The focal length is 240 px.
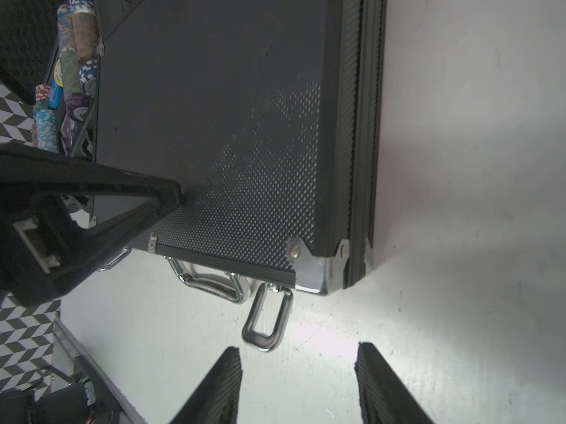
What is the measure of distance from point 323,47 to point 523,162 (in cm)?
10.4

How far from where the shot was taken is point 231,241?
129 mm

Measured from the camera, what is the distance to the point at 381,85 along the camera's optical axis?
0.148m

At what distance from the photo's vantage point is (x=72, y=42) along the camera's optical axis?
32.4cm

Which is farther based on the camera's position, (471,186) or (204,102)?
(204,102)

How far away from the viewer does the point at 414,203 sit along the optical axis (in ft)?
0.445

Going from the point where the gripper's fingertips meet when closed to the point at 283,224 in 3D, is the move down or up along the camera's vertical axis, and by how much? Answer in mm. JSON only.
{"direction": "up", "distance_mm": 48}

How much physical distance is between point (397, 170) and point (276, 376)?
0.162 metres

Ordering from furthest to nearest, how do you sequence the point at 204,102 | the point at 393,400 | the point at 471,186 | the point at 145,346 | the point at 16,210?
the point at 145,346 → the point at 204,102 → the point at 471,186 → the point at 16,210 → the point at 393,400

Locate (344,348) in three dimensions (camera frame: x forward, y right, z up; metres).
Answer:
(0.151, 0.039, -0.082)

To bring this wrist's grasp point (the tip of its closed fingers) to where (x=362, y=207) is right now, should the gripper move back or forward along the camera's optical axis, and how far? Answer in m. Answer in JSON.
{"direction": "forward", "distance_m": 0.026}

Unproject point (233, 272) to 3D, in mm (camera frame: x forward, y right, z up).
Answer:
(127, -26, -31)

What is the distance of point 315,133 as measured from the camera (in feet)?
0.340

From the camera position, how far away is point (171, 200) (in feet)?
0.495

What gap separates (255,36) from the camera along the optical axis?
127 mm

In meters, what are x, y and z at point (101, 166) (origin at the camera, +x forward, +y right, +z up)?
(0.125, -0.097, 0.022)

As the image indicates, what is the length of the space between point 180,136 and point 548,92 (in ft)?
0.640

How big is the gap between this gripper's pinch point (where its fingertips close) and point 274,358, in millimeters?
101

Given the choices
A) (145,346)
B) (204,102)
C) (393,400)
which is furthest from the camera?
(145,346)

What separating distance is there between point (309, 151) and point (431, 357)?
120 millimetres

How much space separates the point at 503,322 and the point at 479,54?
124 mm

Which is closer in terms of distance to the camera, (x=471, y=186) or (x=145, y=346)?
(x=471, y=186)

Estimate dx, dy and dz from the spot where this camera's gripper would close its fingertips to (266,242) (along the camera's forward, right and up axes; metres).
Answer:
(0.022, -0.007, 0.039)

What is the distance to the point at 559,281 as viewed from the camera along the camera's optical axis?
104mm

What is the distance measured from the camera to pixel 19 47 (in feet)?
1.503

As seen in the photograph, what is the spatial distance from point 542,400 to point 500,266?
0.055 meters

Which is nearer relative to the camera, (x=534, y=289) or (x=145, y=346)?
(x=534, y=289)
